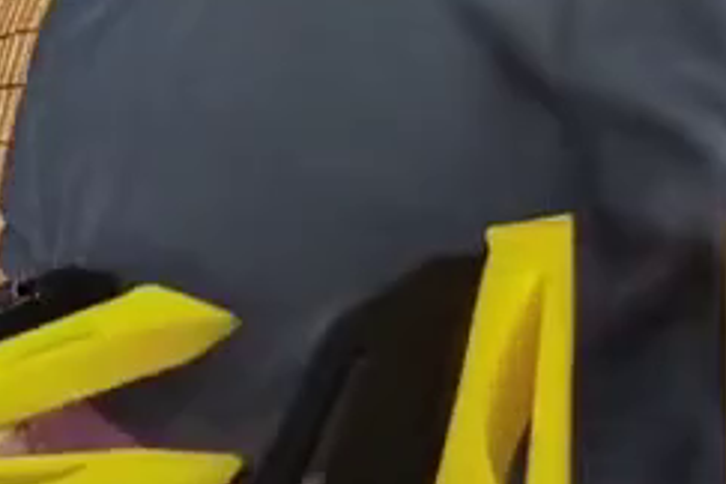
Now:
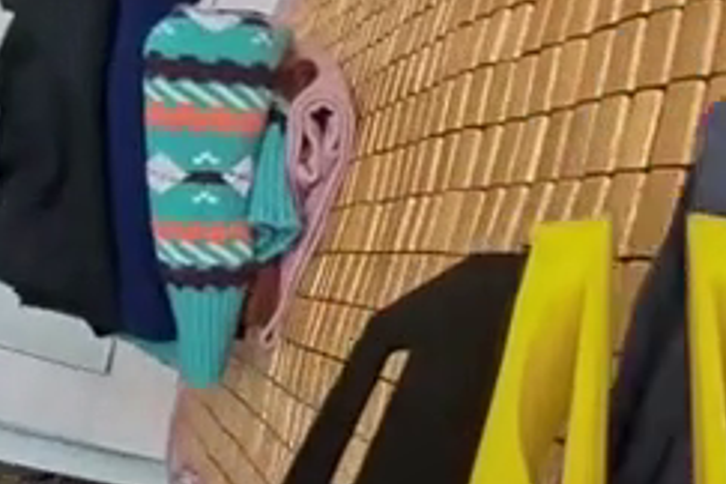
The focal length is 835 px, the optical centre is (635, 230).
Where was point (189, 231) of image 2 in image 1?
out of view
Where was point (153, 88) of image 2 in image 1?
out of view
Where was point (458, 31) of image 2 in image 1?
out of view
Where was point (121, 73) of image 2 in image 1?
out of view
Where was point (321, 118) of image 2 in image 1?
out of view
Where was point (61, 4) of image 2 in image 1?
out of view
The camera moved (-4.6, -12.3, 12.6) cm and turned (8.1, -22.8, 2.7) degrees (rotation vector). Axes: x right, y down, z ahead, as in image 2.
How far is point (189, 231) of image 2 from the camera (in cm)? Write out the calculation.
In image 1: out of view, so can't triangulate
Depth by eye ≈ 58.5 cm
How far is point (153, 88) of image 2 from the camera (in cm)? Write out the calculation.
In image 1: out of view, so can't triangulate
Depth by eye ≈ 56.4 cm
